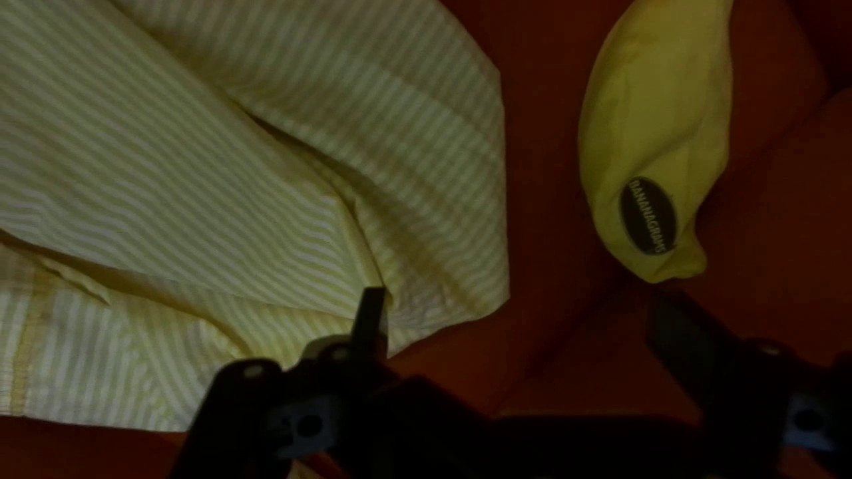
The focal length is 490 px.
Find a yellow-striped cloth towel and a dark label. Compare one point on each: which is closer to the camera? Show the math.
Yellow-striped cloth towel: pixel (253, 142), depth ≈ 24.9 cm
Dark label: pixel (649, 220), depth ≈ 29.9 cm
Comparison: 24.9 < 29.9
Closer: yellow-striped cloth towel
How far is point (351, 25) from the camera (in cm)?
25.9
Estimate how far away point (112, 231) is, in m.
0.273
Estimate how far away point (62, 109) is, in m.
0.247
